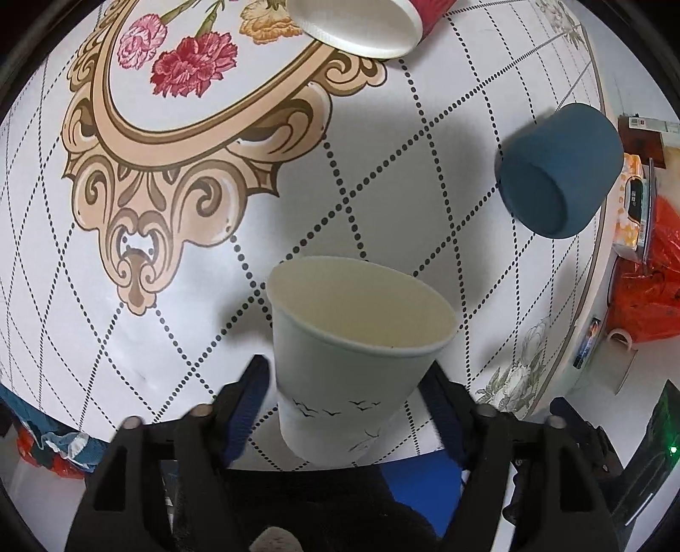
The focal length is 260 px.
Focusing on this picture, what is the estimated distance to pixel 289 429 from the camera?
0.352 ft

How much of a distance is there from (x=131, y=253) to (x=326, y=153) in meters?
0.130

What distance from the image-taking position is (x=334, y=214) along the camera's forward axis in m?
0.144

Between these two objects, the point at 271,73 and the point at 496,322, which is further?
the point at 496,322

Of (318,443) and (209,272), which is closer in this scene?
(318,443)

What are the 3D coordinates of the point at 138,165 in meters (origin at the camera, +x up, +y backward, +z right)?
(0.071, -0.104, -0.118)

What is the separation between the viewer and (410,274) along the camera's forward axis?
0.165m

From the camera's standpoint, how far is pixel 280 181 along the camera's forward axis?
13.0 cm

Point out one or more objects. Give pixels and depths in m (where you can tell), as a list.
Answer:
- red ribbed cup (383,21)
- dark teal cup (560,169)
- white paper cup (352,365): 0.073 m

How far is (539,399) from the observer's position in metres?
0.260

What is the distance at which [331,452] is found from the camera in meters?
0.103

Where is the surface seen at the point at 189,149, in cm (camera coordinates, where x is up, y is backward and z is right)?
(7.7, -11.1, -8.5)

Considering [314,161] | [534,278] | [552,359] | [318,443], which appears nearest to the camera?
[318,443]

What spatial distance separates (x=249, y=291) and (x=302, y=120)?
10.3 cm

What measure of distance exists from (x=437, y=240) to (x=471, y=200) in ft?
0.135

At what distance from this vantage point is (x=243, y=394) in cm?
8.5

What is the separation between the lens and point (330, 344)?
0.072 m

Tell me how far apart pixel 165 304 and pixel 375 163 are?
0.153 meters
